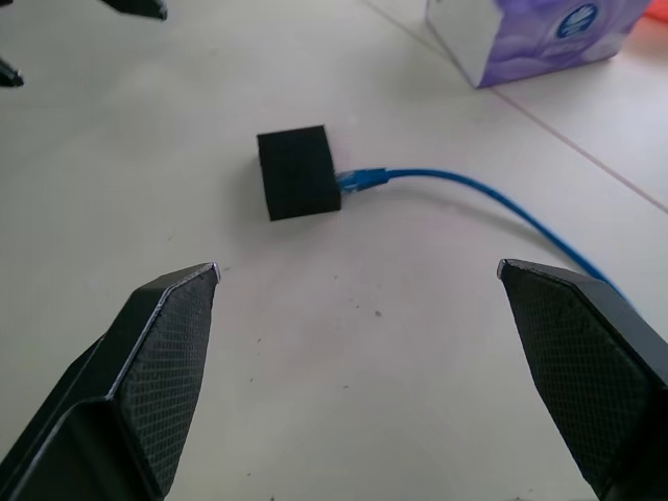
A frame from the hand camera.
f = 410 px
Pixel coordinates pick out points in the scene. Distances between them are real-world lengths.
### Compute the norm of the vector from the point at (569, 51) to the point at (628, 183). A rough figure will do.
112 millimeters

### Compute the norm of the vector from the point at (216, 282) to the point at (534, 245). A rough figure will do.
195 millimeters

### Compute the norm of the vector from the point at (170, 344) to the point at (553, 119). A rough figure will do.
303 millimeters

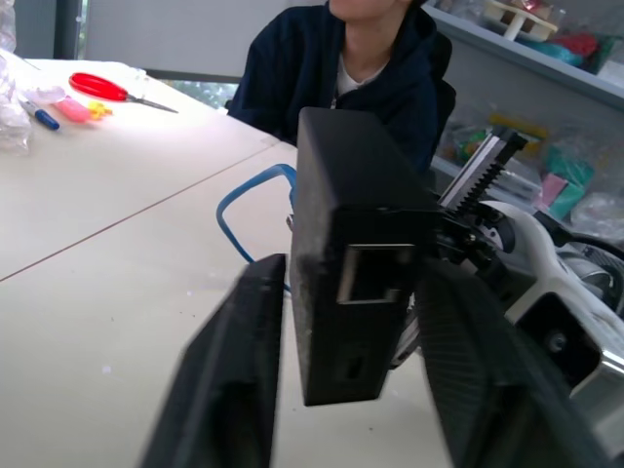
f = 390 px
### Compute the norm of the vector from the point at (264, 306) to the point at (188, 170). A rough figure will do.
441 millimeters

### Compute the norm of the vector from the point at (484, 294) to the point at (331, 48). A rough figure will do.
831 millimeters

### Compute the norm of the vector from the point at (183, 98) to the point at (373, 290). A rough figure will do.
759 millimeters

